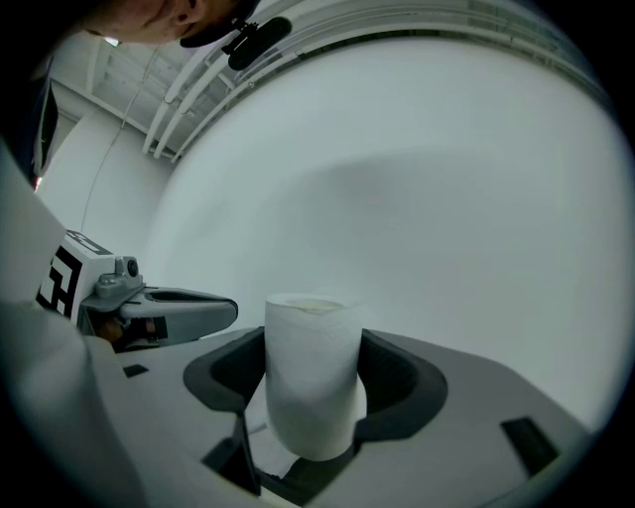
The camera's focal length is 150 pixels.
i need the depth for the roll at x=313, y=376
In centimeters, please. about 6.2 cm
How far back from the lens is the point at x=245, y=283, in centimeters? about 20.6 cm
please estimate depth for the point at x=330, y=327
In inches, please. about 2.6 in
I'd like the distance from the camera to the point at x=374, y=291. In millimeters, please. about 135 mm
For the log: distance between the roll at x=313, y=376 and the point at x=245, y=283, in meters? about 0.178 m
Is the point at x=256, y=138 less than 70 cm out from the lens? yes
